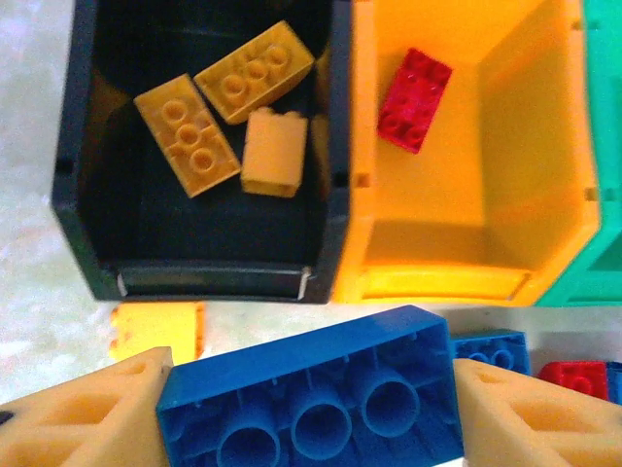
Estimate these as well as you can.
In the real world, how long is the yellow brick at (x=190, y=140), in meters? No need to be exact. 0.06 meters or so.
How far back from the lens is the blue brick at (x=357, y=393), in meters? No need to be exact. Somewhere near 0.08 meters.
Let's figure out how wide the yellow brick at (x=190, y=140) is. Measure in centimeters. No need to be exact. Close to 3 centimeters.
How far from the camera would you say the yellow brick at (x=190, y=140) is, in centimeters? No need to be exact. Looks like 21 centimeters.
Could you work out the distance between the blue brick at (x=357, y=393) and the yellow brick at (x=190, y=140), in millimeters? Looks like 176 millimeters.
